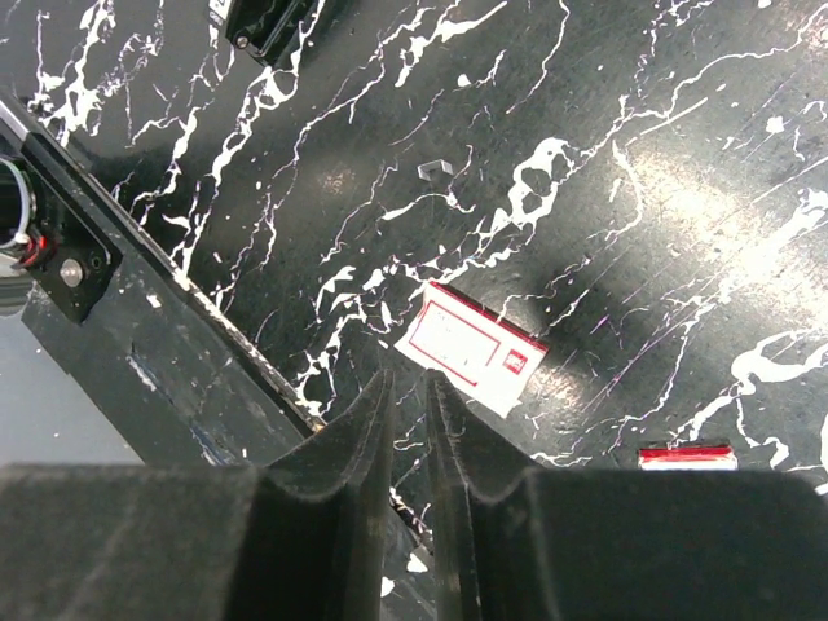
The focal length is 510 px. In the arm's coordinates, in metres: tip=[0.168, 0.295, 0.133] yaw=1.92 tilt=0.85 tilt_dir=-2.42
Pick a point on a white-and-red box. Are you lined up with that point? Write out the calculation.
White-and-red box: pixel (487, 356)
Spot straight below the gripper: (494, 337)
Error right in the image ≈ -0.003 m
Error up in the image ≈ -0.009 m
Image right, in the arm's axes = (cos(yaw), sin(yaw)) = (cos(1.92), sin(1.92)) = (-0.342, 0.940)
Image up, in the arm's axes = (-sin(yaw), cos(yaw)) = (-0.940, -0.342)
Move = error right * image right + error up * image up = -0.003 * (-0.342, 0.940) + (-0.009) * (-0.940, -0.342) = (0.009, 0.000) m
New position = tip + move = (0.168, 0.295) + (0.009, 0.000) = (0.177, 0.295) m
Length of the move = sqrt(0.009^2 + 0.000^2) = 0.009 m
Lined up (within 0.02 m)? 0.009 < 0.02, so yes
